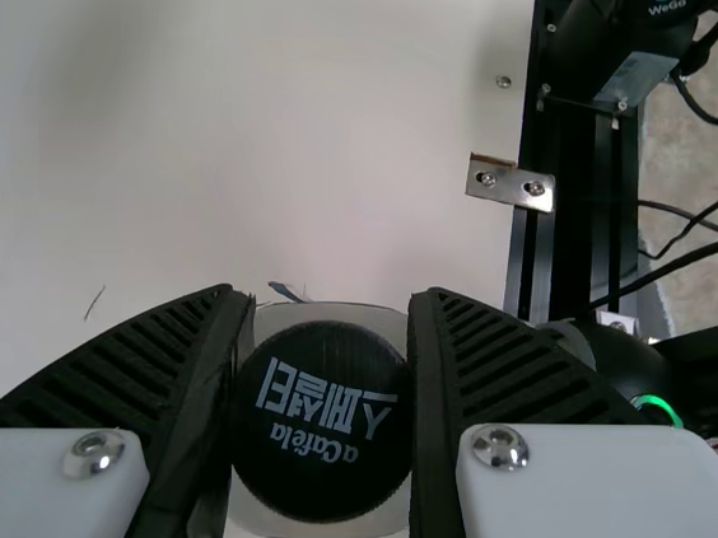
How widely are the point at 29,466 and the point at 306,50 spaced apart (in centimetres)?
40.9

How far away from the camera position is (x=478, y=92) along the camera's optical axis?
41.8 cm

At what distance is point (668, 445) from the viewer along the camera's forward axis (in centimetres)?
6.7

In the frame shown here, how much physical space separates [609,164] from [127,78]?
15.70 inches

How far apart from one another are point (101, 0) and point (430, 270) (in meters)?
0.357

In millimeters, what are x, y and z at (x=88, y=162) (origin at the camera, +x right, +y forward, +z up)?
(-202, 367, 80)

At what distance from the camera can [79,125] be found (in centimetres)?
37.5

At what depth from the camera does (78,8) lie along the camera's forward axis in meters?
0.407

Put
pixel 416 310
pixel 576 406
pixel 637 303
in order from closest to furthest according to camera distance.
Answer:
1. pixel 576 406
2. pixel 416 310
3. pixel 637 303

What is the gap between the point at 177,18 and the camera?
41.3 centimetres

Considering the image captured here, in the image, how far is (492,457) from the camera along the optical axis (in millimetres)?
67

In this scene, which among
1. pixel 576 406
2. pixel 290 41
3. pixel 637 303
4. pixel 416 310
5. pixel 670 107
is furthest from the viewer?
pixel 670 107

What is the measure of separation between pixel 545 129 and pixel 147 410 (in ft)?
1.338

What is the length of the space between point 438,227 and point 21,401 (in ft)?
1.060

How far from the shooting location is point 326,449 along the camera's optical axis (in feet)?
0.318

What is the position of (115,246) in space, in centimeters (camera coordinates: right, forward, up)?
(-17.2, 35.1, 1.6)

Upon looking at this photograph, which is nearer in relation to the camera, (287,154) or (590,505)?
(590,505)

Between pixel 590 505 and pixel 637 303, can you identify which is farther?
pixel 637 303

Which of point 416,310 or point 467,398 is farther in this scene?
point 416,310

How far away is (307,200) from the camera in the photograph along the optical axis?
0.374 meters

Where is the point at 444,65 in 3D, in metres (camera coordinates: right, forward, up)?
(0.075, 0.424, 0.177)

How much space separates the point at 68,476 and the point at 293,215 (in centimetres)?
31.4

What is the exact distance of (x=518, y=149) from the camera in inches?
15.95
